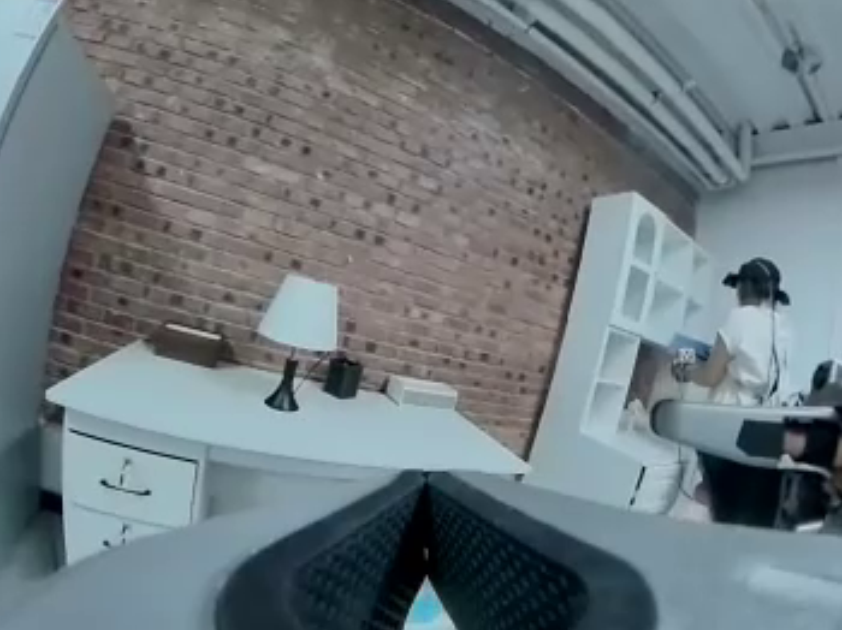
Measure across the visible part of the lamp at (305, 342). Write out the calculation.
True size ≈ 15.5 cm
Edges: (275, 342), (335, 342)
Size in the image = 335 - 275 = 60 px
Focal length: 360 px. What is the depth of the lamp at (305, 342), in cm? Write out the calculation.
Distance = focal length × true size / size in the image = 360 × 15.5 / 60 = 93.0 cm
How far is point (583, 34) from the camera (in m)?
1.410
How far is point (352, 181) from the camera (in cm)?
133.7
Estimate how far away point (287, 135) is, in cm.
122.1
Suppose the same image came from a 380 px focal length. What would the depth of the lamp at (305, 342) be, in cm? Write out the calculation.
Distance = focal length × true size / size in the image = 380 × 15.5 / 60 = 98.2 cm
